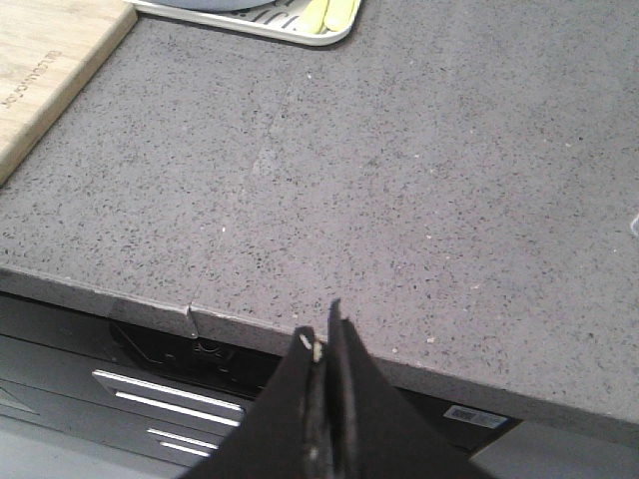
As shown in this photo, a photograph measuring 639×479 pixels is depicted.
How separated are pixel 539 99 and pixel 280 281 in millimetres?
275

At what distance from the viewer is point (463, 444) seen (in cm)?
38.9

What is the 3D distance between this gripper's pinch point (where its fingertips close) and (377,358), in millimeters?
170

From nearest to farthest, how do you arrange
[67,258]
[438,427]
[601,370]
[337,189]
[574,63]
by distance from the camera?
[601,370] → [67,258] → [337,189] → [438,427] → [574,63]

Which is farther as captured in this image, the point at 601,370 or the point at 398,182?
the point at 398,182

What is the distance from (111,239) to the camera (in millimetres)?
316

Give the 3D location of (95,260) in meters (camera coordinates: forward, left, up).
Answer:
(0.307, 0.137, -0.021)

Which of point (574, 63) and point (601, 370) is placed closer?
point (601, 370)

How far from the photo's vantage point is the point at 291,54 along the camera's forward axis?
434mm

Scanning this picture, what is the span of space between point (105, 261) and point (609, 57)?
460 millimetres

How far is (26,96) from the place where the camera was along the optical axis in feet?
1.213

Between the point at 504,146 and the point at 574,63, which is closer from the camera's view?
the point at 504,146

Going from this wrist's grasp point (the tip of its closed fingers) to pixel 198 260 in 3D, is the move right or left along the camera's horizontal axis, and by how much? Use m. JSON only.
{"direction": "left", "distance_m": 0.077}

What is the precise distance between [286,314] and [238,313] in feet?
0.092

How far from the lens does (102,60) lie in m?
0.414

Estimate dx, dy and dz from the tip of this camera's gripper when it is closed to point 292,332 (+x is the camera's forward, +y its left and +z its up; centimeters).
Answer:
(16.6, 1.7, -2.8)

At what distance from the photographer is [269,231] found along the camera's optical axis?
322mm

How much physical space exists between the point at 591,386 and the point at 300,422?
0.837 feet

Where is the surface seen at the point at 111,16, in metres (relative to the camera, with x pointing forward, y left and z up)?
(0.432, 0.179, 0.184)

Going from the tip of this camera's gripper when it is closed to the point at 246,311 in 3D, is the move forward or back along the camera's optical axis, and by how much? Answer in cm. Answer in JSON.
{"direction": "forward", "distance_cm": 17.2}

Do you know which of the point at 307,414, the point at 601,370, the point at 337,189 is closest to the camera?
the point at 307,414

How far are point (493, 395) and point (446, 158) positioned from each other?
172 mm

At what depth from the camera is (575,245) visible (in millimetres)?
326

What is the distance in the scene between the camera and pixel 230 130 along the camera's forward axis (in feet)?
1.234

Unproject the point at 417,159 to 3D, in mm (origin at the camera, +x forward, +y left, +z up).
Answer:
(366, -75, 51)

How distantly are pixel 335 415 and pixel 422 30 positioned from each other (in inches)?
17.52

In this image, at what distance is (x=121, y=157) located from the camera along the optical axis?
1.172 feet
